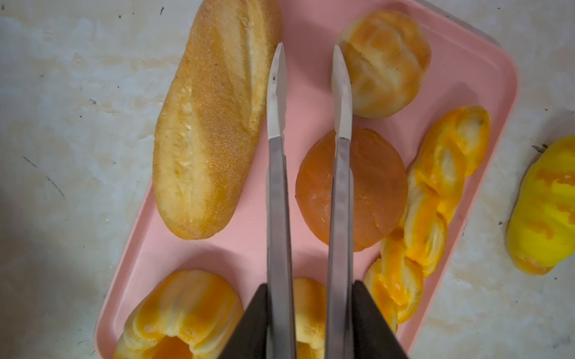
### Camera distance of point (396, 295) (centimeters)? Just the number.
19.7

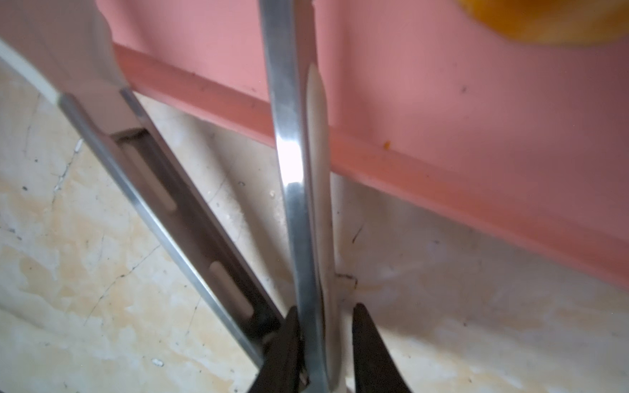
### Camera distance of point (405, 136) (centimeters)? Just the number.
7.5

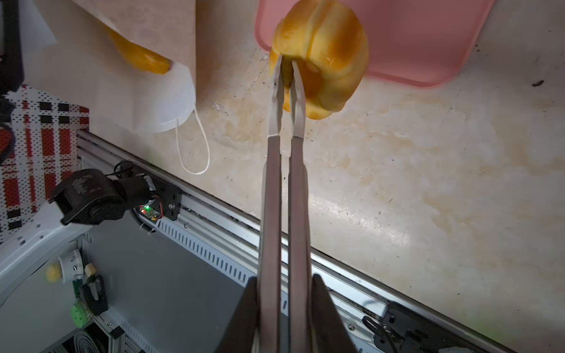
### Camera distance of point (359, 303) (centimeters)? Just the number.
32.6

